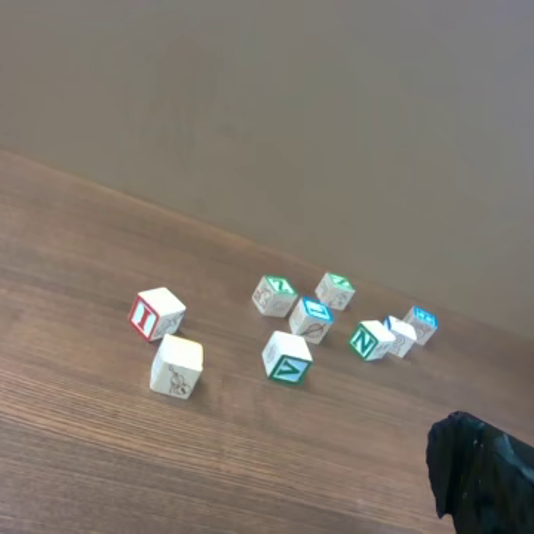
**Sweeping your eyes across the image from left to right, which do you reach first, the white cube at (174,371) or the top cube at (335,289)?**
The white cube

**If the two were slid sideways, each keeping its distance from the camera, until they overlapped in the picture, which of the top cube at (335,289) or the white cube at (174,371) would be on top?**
The white cube

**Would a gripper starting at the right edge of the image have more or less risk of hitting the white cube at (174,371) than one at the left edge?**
Less

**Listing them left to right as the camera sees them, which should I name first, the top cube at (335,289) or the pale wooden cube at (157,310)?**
The pale wooden cube

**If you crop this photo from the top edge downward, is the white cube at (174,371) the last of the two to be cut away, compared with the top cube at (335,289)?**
Yes

